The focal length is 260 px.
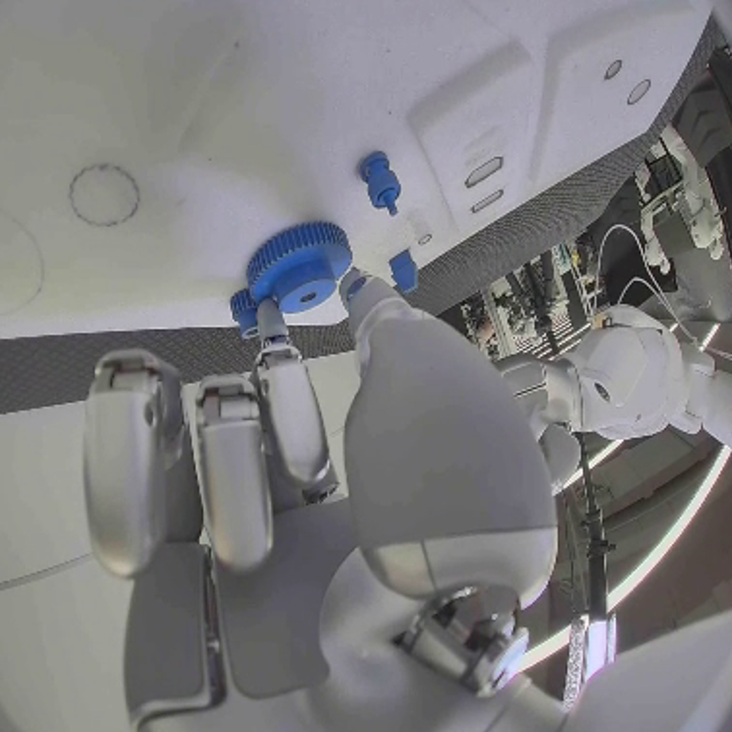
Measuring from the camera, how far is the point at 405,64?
60 mm

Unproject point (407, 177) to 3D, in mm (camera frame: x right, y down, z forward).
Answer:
(22, -74, 115)

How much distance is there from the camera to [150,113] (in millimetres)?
38

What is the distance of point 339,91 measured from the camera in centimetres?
6.3

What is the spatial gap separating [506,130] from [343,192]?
8.3cm

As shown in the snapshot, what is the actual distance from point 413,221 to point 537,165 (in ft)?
0.321

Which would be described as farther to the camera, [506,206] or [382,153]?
[506,206]

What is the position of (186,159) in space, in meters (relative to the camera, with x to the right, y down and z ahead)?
(-0.054, -0.050, 0.057)

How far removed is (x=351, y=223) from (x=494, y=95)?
0.287 feet

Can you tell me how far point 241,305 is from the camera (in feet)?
0.473

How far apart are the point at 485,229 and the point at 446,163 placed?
6.12 inches

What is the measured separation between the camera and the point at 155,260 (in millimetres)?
86

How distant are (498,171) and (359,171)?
0.087 meters

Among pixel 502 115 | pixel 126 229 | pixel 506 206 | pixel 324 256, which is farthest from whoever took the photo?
pixel 506 206

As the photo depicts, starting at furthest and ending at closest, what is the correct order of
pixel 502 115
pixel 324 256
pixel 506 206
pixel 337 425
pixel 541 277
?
1. pixel 337 425
2. pixel 541 277
3. pixel 506 206
4. pixel 324 256
5. pixel 502 115

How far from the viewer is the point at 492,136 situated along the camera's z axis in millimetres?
95

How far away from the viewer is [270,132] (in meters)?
0.065

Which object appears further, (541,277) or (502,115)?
(541,277)

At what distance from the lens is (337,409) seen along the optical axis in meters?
1.159

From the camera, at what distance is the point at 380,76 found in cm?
6.2

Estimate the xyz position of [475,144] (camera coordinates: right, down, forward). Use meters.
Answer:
(0.052, -0.080, 0.097)

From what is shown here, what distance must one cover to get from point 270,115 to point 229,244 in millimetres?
58

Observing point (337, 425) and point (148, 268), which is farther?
point (337, 425)
